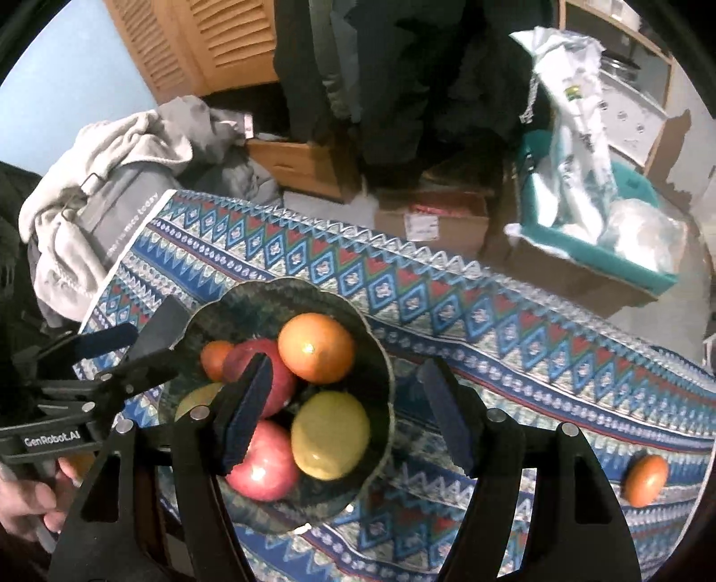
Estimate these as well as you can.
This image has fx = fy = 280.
Give me the depth of the red apple at pixel x=261, y=465. [inches]
about 6.8 in

How much depth separates the spot at x=256, y=244 from the spot at x=331, y=123? [inches]
about 4.9 in

How far do you reckon the dark scalloped bowl at pixel x=232, y=309 is from the red apple at pixel x=261, y=465? [inches]
about 6.8 in

i need the depth for the spot at x=350, y=418
[inches]
about 7.4 in

Guess how far the dark scalloped bowl at pixel x=232, y=309 is from the lens. [inches]
about 11.4 in

Let me know the depth of the spot at x=230, y=168. [inches]
about 29.4 in

Quick one: depth of the spot at x=484, y=232? [inches]
about 22.4 in

The spot at x=180, y=96 is how far from the camera? [inches]
about 25.5 in

